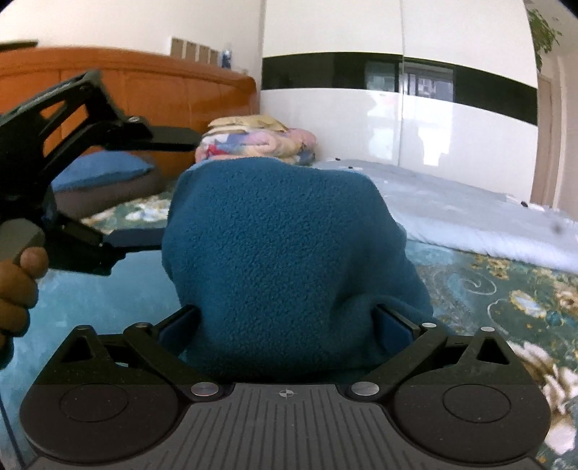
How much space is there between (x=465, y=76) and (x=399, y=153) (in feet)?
2.518

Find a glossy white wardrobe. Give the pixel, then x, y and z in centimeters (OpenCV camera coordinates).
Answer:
(415, 119), at (85.2, -83.7, 148.2)

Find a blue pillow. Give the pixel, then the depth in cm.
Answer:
(101, 170), 62.9 cm

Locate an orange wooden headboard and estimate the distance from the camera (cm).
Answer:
(163, 90), 94.9 cm

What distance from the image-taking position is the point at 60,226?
133mm

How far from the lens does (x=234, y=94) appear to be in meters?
1.421

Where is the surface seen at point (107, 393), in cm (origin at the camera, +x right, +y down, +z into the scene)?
(-4.2, 3.4, 4.6)

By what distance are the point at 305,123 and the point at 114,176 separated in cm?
148.3

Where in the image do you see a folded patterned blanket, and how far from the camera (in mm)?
(260, 141), 1071 mm

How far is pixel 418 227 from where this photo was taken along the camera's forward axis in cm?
50.4

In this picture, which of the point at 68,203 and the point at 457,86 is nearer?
the point at 68,203

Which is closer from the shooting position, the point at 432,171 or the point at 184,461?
the point at 184,461

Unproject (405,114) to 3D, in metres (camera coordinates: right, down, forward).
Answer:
(0.785, -0.874, 1.502)

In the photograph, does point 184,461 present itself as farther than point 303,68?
No

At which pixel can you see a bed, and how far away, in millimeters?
(506, 289), 325 millimeters

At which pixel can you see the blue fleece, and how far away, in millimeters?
[289, 253], 109 millimeters

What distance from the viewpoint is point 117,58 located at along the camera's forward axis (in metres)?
0.704

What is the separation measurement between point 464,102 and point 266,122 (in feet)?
4.268

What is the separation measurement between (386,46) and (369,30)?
0.576 ft

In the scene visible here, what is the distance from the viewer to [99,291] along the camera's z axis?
0.986 ft

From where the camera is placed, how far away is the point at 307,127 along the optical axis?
1.815 m

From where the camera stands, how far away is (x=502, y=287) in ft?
1.079

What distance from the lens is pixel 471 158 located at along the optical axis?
1396mm
